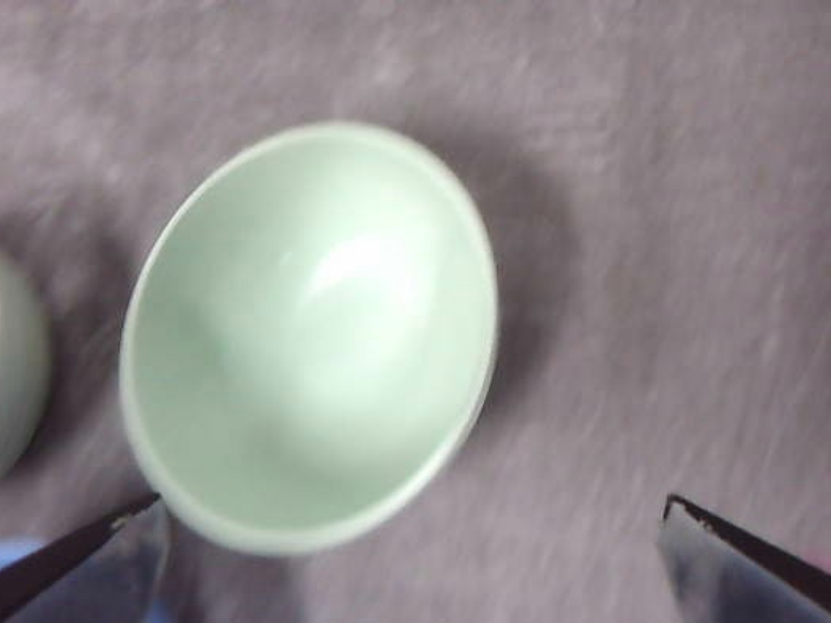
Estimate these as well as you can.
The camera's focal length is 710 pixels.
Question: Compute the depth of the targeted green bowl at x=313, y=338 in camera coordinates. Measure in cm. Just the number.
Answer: 28.6

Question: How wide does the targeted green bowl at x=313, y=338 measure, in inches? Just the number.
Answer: 5.5

